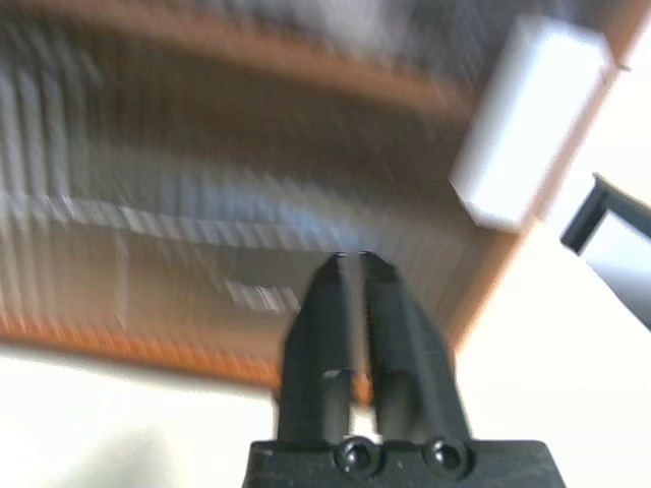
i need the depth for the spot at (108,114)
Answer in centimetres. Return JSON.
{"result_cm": 14.9}
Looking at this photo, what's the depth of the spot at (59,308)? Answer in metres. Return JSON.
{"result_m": 0.200}
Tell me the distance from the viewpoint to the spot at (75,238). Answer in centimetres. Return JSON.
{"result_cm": 17.7}
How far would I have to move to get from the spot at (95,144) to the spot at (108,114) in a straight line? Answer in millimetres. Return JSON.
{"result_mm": 14}
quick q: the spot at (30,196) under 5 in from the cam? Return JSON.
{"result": false}
